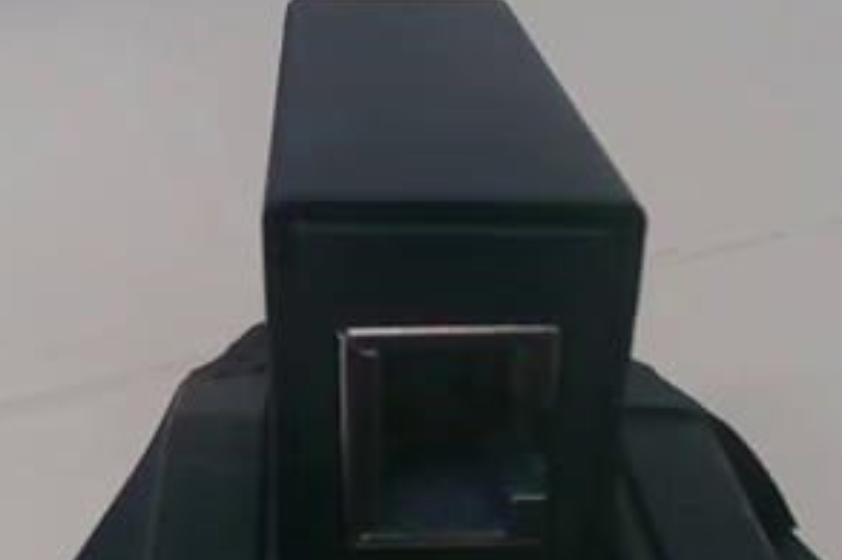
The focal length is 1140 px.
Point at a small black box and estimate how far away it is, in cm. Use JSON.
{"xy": [455, 228], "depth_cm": 6.2}
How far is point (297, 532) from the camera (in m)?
0.07
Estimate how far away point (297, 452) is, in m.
0.07
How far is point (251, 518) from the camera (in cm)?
6.8
